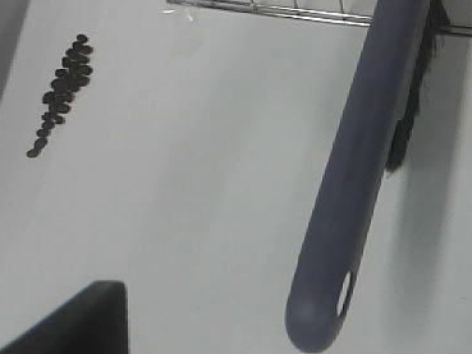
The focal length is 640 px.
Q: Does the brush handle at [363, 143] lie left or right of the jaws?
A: right
